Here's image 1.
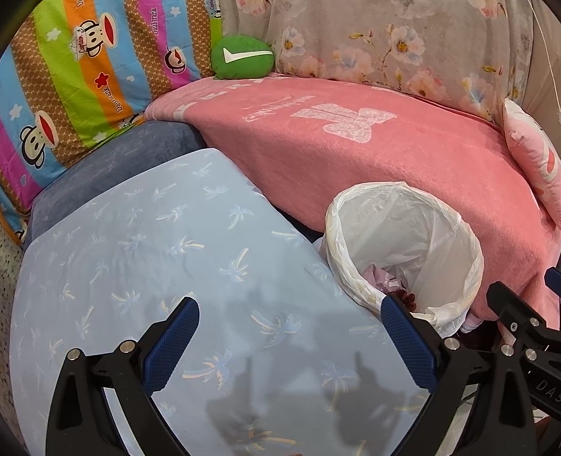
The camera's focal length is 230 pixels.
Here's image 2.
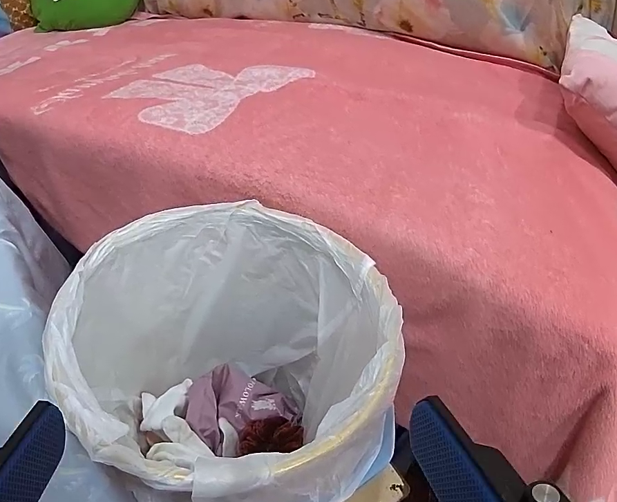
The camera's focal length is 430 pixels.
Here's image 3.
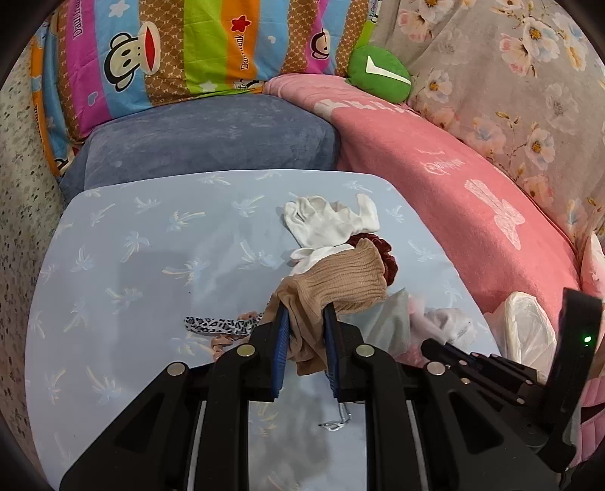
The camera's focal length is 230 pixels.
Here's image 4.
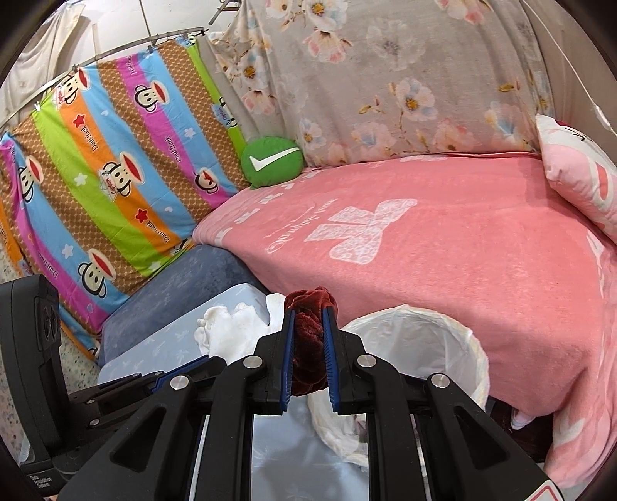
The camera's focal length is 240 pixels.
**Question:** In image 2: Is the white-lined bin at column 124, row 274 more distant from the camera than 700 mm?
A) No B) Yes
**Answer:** A)

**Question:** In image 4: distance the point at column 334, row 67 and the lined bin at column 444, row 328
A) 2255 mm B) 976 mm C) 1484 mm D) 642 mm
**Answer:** B)

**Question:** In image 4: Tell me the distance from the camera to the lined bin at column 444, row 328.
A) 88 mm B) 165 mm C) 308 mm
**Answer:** C)

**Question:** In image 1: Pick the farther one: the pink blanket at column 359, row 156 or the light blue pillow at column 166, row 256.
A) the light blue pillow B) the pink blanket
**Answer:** B)

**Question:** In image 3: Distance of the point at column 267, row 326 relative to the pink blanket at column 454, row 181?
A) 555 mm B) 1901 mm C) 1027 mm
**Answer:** A)

